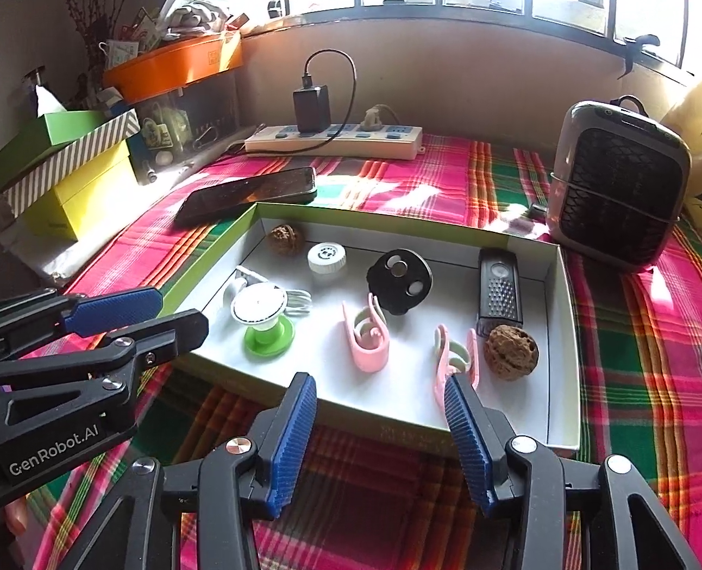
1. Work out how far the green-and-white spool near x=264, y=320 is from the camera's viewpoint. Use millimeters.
about 178 millimeters
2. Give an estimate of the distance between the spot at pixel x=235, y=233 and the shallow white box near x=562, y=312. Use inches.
about 9.4 inches
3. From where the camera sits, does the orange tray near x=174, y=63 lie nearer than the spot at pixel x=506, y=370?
no
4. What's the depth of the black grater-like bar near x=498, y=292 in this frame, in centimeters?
about 19.0 centimeters
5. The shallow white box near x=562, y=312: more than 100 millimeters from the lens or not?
yes
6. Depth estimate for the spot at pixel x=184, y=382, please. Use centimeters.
about 19.0 centimeters
